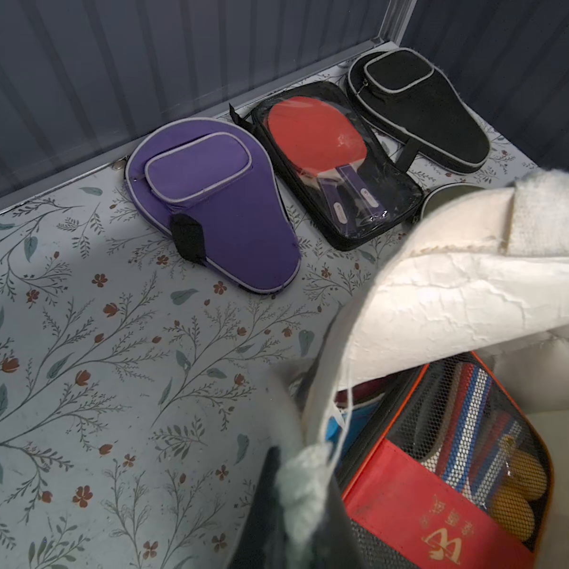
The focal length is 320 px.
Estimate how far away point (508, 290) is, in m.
0.153
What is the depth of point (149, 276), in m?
0.397
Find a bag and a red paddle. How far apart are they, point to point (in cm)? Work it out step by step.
Bag: at (200, 176), depth ≈ 43.6 cm
Red paddle: at (316, 137), depth ≈ 48.9 cm
Gap across the image ≈ 17.9 cm
Depth gap = 48.9 - 43.6 = 5.3 cm
Distance = √(gap across the image² + depth gap²) = √(17.9² + 5.3²) = 18.7 cm
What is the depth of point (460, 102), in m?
0.575
